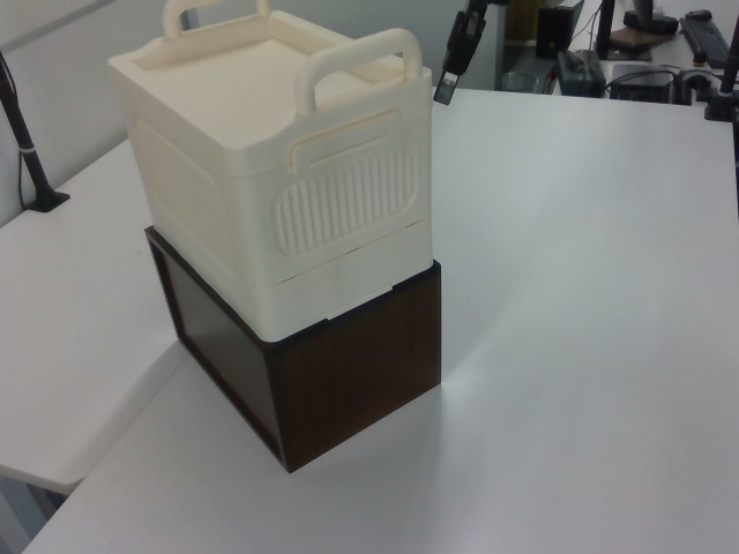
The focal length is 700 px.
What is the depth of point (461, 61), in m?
0.847
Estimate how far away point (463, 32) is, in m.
0.805
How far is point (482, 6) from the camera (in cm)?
81.5
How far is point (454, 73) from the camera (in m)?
0.865
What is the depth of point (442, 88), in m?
0.873
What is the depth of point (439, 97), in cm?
88.4
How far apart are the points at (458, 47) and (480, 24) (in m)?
0.037
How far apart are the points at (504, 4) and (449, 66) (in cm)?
9.3
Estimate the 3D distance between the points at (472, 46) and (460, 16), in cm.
4.9
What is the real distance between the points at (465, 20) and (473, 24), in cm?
1.6
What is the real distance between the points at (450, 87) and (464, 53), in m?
0.053
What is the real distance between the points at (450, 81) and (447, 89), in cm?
1.1
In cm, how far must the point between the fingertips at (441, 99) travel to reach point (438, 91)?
1.4
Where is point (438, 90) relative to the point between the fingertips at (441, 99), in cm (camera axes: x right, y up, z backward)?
-0.5, 0.9, 1.1
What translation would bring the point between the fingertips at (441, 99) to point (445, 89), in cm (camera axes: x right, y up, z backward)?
0.3, 0.9, 1.7
